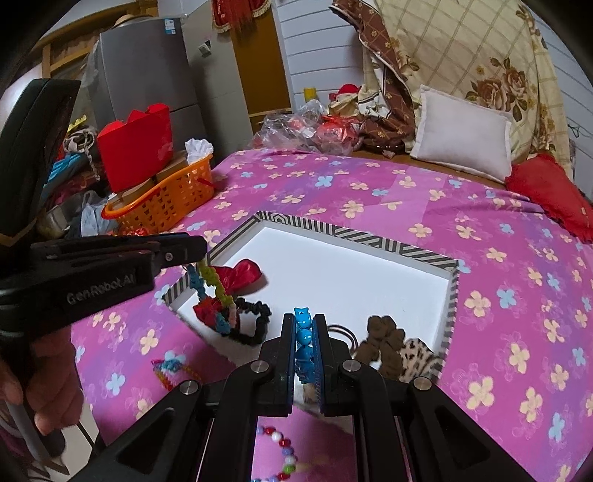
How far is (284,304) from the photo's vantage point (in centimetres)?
28.2

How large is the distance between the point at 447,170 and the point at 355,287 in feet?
2.172

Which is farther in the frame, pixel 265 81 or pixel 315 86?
pixel 265 81

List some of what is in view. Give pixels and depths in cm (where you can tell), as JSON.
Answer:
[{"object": "striped-rim tray", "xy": [355, 237], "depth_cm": 31.4}, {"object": "blue bead bracelet", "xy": [303, 342]}, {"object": "multicolour bead string", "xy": [213, 296]}]

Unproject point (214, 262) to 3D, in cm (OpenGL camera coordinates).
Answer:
(-13.1, 0.2, -34.1)

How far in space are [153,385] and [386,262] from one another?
1.158 ft

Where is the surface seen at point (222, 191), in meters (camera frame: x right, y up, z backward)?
(-0.215, 0.203, -0.597)

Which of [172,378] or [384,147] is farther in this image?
[384,147]

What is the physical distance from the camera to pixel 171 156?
492mm

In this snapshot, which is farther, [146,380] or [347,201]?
[347,201]

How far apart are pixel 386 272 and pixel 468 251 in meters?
0.161

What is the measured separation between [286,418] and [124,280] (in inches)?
7.46

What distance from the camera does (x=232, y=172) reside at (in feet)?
2.184

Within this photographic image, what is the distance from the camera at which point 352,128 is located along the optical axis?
778mm

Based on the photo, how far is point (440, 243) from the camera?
12.66 inches

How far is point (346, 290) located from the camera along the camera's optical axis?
0.924 ft

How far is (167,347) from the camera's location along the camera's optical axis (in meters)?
0.256

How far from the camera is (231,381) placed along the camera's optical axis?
0.070 m
